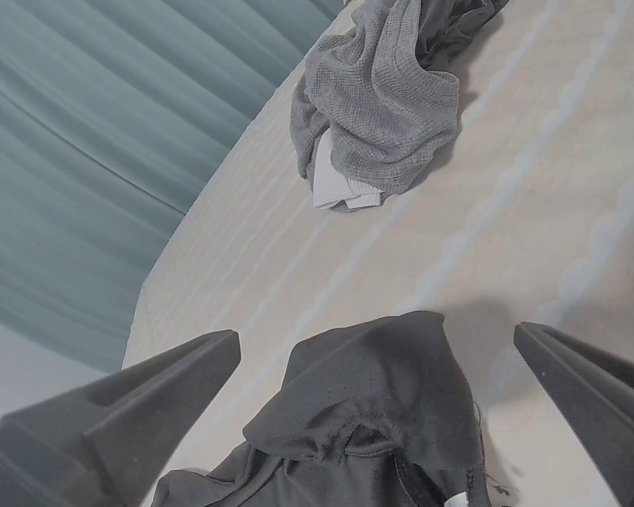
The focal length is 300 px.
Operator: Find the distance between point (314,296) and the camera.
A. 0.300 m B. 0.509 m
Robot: A.
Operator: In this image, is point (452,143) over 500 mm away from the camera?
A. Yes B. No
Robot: B.
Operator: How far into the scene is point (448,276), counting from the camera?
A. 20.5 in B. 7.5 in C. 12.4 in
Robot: B.
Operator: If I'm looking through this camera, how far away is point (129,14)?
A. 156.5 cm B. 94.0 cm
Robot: B.
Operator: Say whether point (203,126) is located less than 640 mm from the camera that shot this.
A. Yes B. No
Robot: B.
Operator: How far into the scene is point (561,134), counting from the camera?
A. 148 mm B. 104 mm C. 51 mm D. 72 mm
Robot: A.
